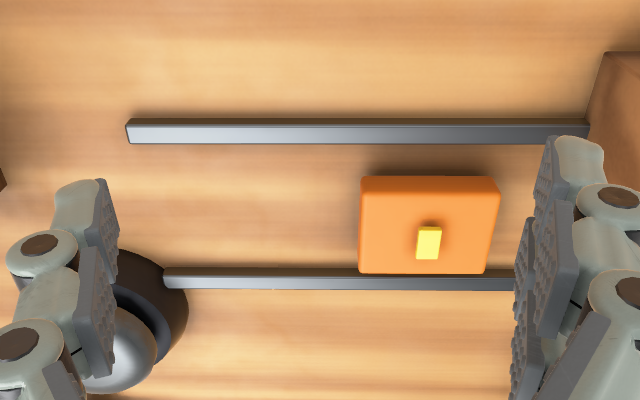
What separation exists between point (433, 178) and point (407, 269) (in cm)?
5.5

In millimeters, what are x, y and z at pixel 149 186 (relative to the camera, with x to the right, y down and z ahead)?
(-98, -8, 292)

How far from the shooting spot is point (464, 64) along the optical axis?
0.249m

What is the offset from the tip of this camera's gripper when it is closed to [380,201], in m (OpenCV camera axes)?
(0.031, -0.001, 0.116)

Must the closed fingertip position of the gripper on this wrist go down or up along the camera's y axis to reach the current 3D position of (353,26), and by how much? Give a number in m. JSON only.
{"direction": "up", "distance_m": 0.083}

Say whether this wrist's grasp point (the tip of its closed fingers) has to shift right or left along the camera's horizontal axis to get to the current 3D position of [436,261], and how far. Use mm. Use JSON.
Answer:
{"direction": "right", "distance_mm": 65}

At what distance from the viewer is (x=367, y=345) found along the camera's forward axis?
0.365 m

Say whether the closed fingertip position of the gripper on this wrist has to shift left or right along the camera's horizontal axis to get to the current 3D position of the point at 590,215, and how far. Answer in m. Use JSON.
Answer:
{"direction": "right", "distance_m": 0.055}

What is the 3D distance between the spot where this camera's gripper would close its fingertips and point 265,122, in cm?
12.5

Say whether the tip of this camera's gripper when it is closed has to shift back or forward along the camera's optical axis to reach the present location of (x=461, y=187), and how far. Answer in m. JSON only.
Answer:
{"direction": "forward", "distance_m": 0.117}

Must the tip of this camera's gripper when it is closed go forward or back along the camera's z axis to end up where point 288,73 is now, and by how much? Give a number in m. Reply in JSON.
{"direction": "forward", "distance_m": 0.107}

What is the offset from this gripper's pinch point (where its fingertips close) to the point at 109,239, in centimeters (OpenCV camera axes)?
(-5.5, 0.9, -1.4)

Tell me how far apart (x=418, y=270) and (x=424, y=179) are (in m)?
0.054

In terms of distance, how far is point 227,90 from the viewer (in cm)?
25.9

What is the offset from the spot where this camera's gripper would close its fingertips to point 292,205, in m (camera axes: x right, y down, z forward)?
(-0.016, 0.002, 0.152)

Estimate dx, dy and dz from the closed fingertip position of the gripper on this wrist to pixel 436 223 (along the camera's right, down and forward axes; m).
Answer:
(0.062, 0.011, 0.123)

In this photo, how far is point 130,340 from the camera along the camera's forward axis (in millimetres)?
297

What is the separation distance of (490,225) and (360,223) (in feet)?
0.225

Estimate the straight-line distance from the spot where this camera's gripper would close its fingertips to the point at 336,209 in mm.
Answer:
154

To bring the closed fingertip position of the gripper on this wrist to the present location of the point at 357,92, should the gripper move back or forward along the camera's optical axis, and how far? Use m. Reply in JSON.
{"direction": "forward", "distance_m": 0.112}
